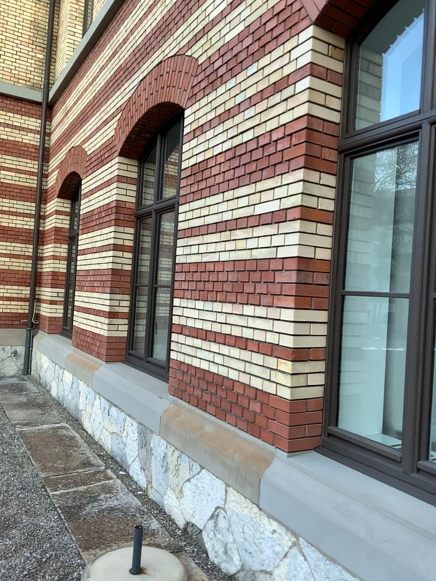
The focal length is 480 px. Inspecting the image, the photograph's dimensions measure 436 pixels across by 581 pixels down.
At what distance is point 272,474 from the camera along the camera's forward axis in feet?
8.32

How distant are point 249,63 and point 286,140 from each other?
2.46 ft

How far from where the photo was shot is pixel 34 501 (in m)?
3.68

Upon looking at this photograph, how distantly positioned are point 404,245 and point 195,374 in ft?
5.63

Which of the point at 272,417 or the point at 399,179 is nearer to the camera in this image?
the point at 272,417

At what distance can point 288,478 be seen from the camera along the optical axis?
8.02ft

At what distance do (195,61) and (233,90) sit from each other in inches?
31.4

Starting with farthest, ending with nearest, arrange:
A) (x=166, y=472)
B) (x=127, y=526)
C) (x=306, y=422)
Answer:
(x=166, y=472)
(x=127, y=526)
(x=306, y=422)

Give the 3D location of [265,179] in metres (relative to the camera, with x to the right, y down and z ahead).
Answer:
(0.29, -0.63, 2.90)

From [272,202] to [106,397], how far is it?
2920 mm

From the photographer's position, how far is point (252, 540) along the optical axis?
2.63m

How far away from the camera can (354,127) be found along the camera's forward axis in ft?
9.44

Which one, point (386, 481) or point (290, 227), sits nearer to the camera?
point (386, 481)

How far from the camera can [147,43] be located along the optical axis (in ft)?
16.0

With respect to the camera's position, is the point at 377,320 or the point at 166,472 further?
the point at 166,472

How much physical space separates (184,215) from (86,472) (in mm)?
2403

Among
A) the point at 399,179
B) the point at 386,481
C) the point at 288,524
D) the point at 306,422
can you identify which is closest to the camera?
the point at 386,481

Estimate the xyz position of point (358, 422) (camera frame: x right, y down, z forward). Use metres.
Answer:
(0.87, 0.85, 2.97)

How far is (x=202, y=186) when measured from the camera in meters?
3.61

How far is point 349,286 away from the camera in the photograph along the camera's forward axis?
9.51 ft

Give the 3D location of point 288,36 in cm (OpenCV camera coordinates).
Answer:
(42, -145, 282)

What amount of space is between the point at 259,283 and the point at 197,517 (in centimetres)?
163

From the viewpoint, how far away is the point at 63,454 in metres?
4.54
